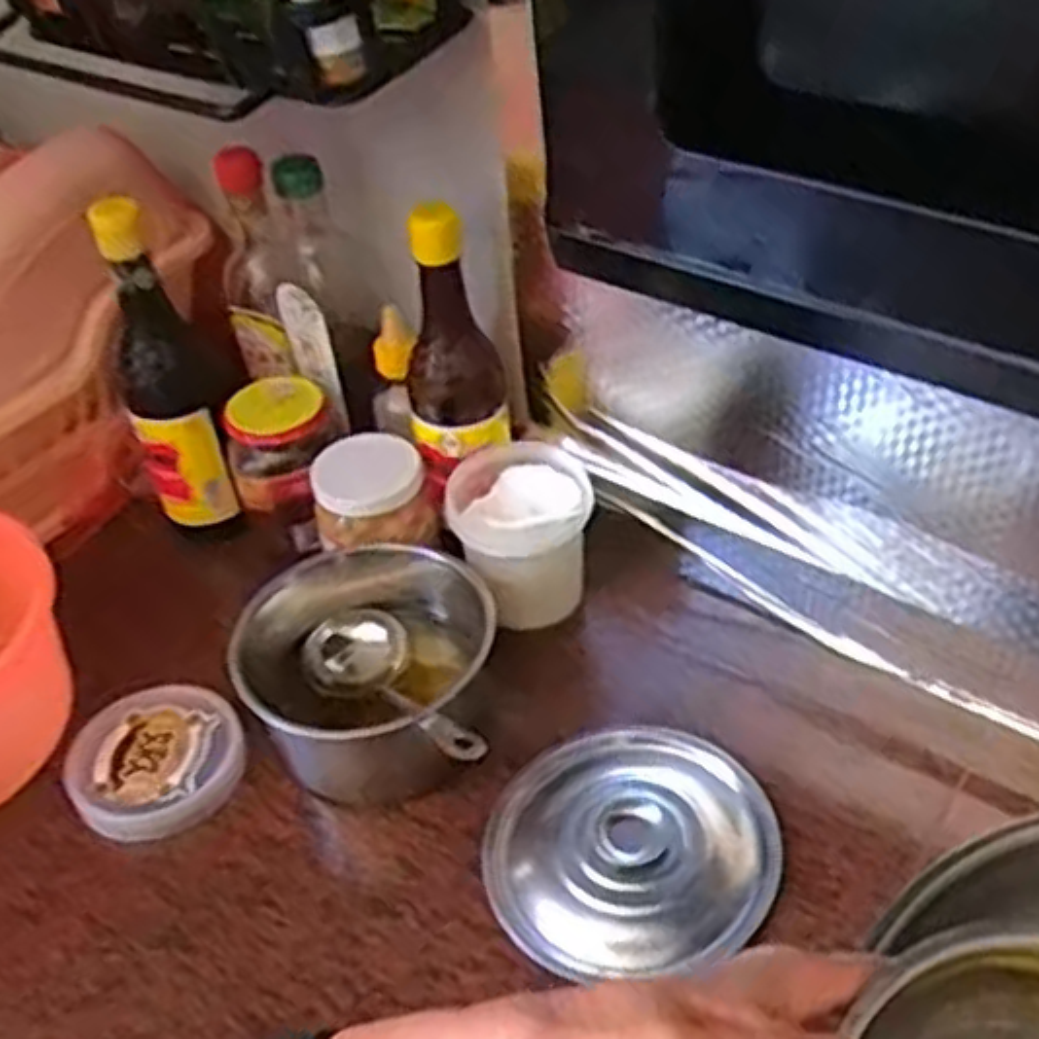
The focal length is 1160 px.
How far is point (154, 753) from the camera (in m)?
0.713
